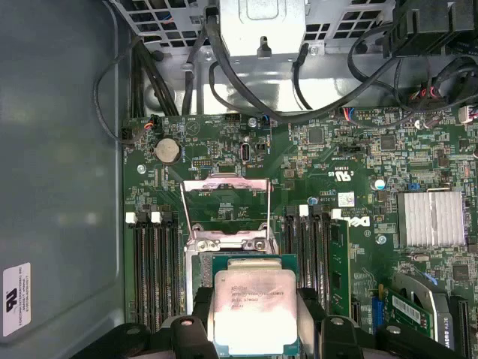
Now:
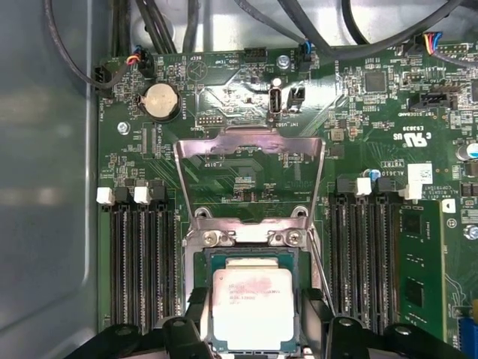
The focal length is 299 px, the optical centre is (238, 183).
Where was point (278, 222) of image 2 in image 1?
[249, 234]
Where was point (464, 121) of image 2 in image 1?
[376, 163]
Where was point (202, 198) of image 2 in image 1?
[197, 217]
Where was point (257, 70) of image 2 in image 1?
[234, 128]
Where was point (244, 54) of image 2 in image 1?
[224, 117]
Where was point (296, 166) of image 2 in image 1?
[261, 195]
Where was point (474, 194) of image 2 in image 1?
[382, 213]
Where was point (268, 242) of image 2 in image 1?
[242, 247]
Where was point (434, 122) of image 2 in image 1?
[356, 164]
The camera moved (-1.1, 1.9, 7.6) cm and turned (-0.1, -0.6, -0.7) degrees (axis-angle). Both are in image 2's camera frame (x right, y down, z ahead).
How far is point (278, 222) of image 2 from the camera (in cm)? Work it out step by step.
In image 1: (249, 234)
Lens distortion: small
Corrected for the turn = (249, 234) rotated by (0.1, 0.6, 0.7) degrees = (252, 234)
Shift in x = 252 − 278 = -26 px
Pixels from centre = 252 − 238 = 14 px
Depth = (focal length × move right − pixels from centre × move ahead) ÷ shift = (299 × (-1.1) − 14 × 7.6) ÷ (-26) = (-328.9 − 106.4) ÷ (-26) = -435.3 ÷ (-26) = 16.7 cm
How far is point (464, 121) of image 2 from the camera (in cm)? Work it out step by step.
In image 1: (376, 163)
Lens distortion: small
Corrected for the turn = (376, 163) rotated by (0.1, 0.6, 0.7) degrees = (380, 164)
Shift in x = 380 − 464 = -84 px
Pixels from centre = 380 − 238 = 142 px
Depth = (focal length × move right − pixels from centre × move ahead) ÷ shift = (299 × (-1.1) − 142 × 7.6) ÷ (-84) = (-328.9 − 1079.2) ÷ (-84) = -1408.1 ÷ (-84) = 16.8 cm
